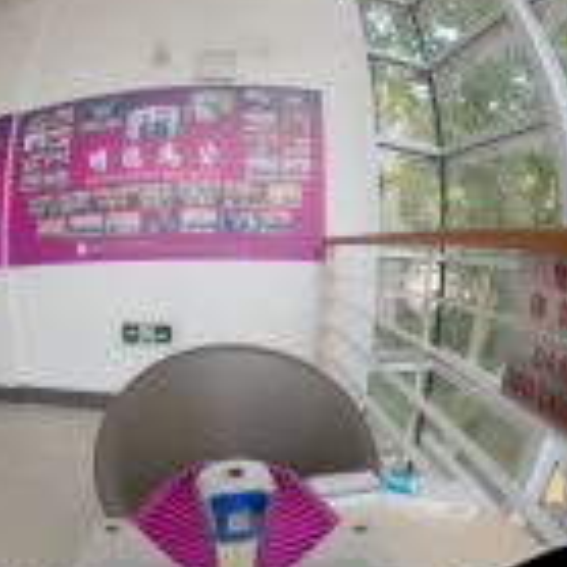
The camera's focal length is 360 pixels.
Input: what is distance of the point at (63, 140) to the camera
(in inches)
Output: 76.9 inches
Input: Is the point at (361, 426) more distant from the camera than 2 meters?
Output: Nope
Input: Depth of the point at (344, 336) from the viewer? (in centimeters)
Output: 186.5 centimeters
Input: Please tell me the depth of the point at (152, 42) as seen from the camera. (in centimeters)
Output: 198.6 centimeters
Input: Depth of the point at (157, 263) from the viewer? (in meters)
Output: 2.172 meters
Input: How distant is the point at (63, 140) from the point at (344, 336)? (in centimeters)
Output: 220.1 centimeters
